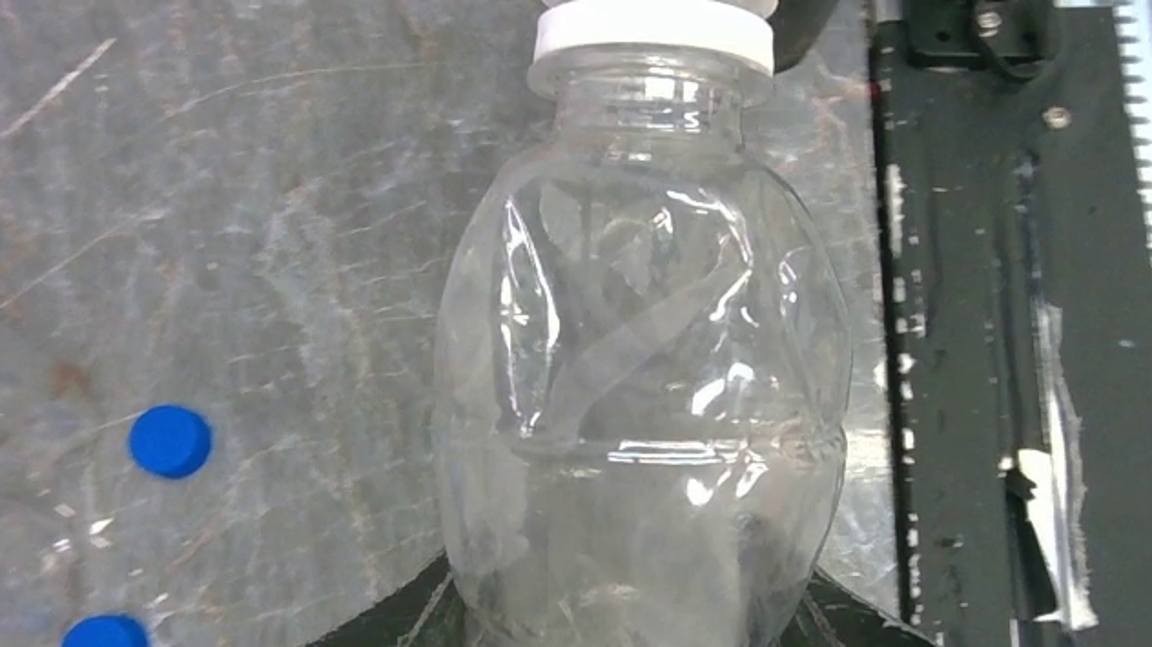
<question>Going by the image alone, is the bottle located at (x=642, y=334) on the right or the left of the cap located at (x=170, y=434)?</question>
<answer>Right</answer>
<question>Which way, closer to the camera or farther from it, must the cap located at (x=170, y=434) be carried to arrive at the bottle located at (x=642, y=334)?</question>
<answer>Closer</answer>
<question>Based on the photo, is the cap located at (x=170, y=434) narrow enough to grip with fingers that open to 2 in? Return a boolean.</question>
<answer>True</answer>
